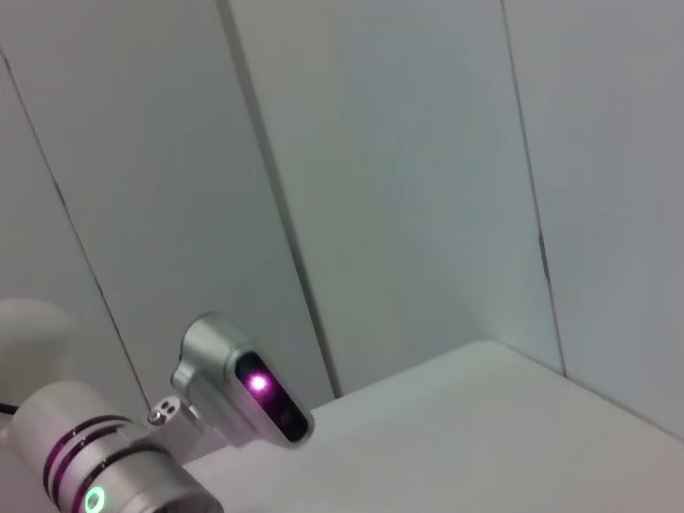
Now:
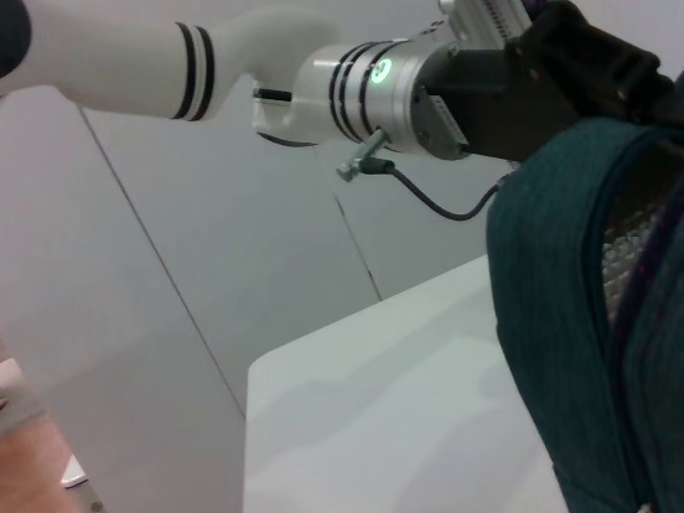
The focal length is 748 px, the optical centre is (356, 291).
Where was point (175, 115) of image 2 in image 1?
out of view
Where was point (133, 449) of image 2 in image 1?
out of view
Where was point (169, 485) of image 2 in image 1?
out of view
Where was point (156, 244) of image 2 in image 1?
out of view
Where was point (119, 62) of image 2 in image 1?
out of view
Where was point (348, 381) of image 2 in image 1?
out of view
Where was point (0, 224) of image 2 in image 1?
out of view
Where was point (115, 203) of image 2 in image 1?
out of view
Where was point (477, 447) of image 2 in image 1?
out of view
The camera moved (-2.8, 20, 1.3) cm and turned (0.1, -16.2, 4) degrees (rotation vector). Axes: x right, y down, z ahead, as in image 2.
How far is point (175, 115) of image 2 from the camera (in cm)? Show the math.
In image 1: out of view, so can't triangulate
Depth ~ 45.2 cm
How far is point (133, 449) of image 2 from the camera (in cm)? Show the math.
In image 1: out of view, so can't triangulate
Depth ~ 157.2 cm
